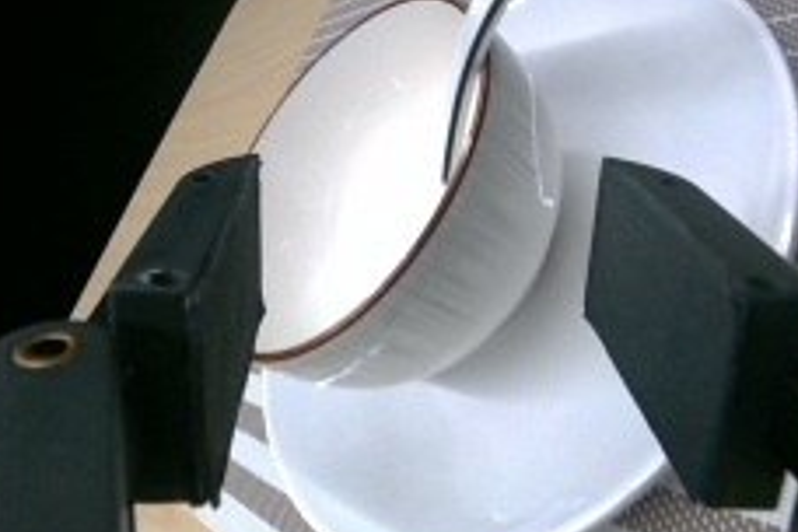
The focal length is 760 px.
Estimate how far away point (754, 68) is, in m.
0.192
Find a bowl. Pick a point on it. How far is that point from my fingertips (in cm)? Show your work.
Where the fingertips would meet: pixel (412, 201), depth ≈ 11.2 cm
Bowl: pixel (383, 288), depth ≈ 16.9 cm
Ahead = object depth - fingertip depth = 16.9 - 11.2 = 5.7 cm
Right of the fingertips ≈ -0.2 cm
Down from the fingertips ≈ 2.3 cm
Total distance = √(ahead² + right² + down²) = √(5.7² + (-0.2)² + 2.3²) = 6.1 cm
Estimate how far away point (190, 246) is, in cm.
8.0
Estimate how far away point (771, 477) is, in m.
0.074
